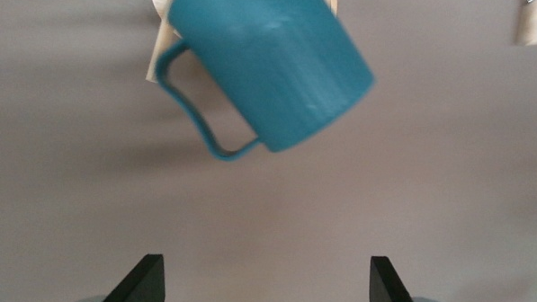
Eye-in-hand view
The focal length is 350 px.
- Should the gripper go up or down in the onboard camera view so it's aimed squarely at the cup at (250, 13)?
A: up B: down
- A
